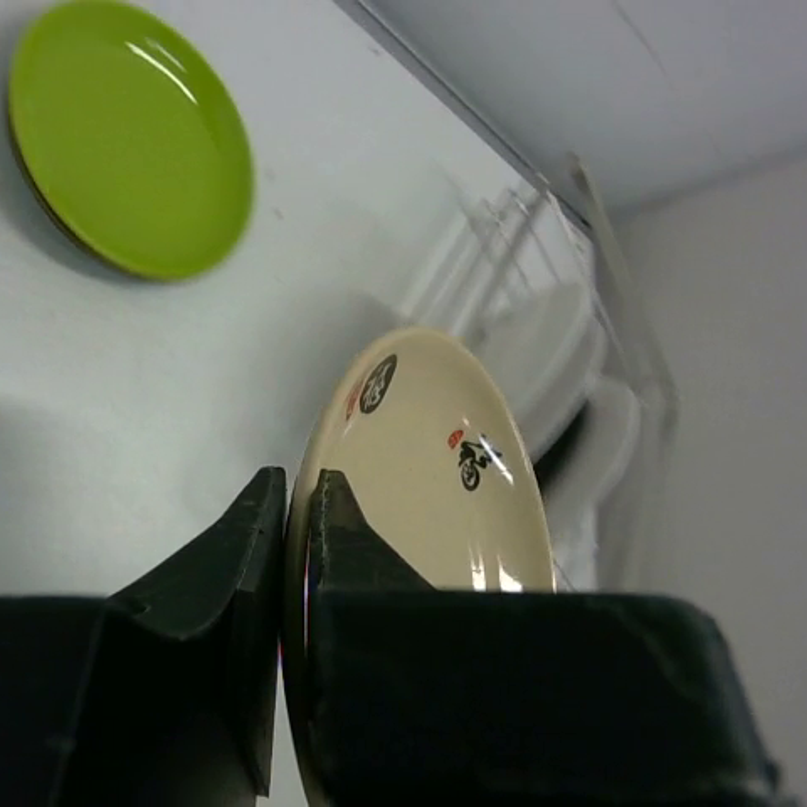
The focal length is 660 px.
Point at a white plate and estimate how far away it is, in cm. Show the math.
Pixel: (604, 449)
Endpoints: (572, 451), (621, 473)
Span in the image = sqrt((621 - 572)**2 + (473 - 451)**2) = 54 px
Actual span ~ 3.1 cm
Distance from the camera = focal length * actual span / span in the image = 660 * 3.1 / 54 = 37.9 cm
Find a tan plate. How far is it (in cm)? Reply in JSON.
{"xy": [416, 427], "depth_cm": 20.2}
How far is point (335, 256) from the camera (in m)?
0.464
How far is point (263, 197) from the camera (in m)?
0.419
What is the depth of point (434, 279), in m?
0.549
